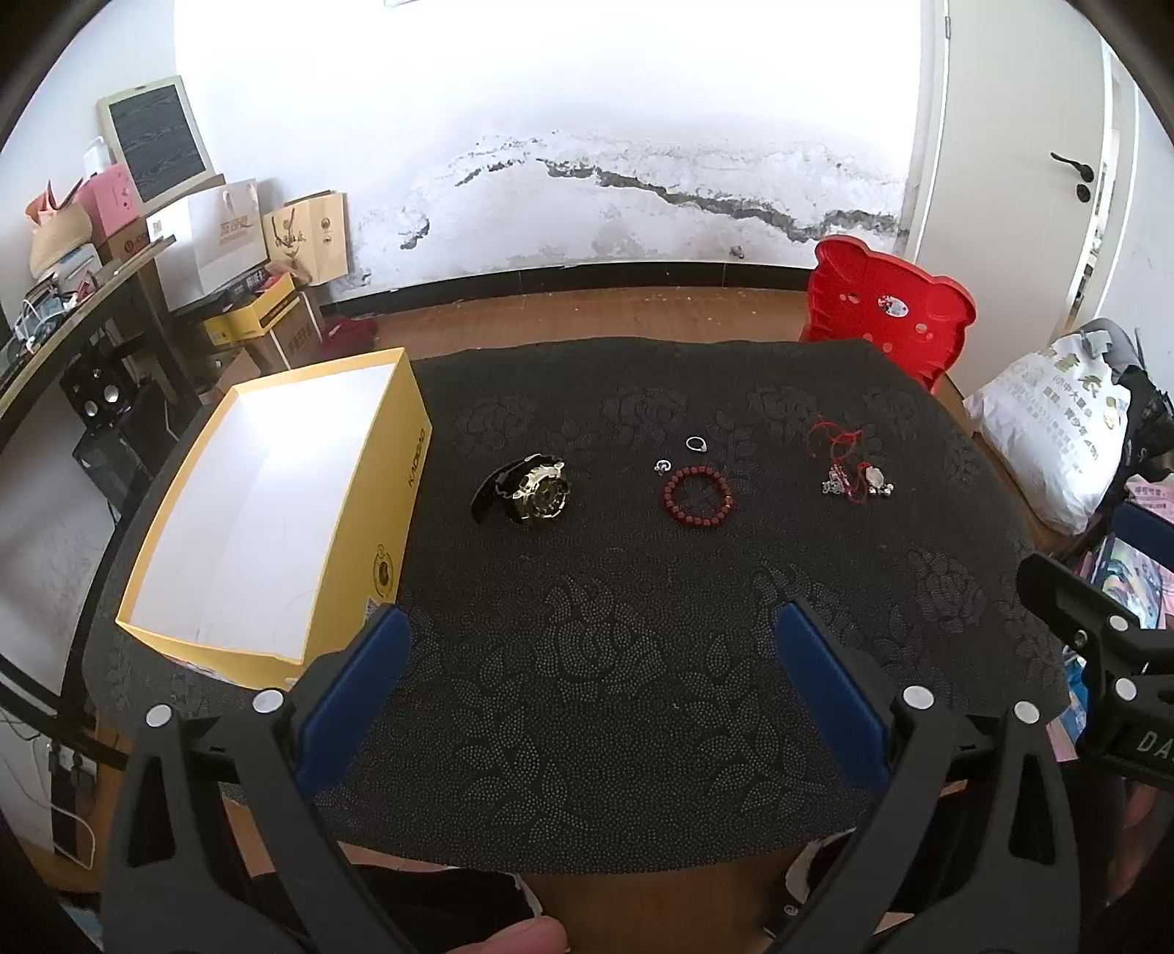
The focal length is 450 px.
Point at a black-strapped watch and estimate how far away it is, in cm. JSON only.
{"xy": [532, 488], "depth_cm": 36.6}
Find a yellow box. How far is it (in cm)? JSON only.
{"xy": [275, 541], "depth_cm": 38.2}
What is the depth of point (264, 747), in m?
0.052
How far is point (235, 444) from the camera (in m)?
0.404
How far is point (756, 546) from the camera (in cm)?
36.6
